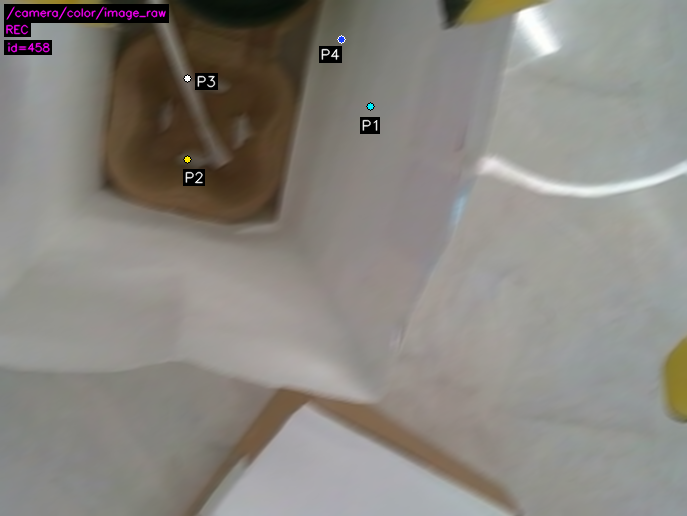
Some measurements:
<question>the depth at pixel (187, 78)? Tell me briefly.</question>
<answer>Close to 37.3 cm.</answer>
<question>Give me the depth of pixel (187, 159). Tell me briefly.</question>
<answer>It's about 39.6 cm away.</answer>
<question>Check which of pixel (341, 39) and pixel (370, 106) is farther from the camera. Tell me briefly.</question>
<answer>Probably pixel (341, 39).</answer>
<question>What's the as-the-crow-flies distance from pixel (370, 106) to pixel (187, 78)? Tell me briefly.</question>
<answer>My estimate is 17.1 cm.</answer>
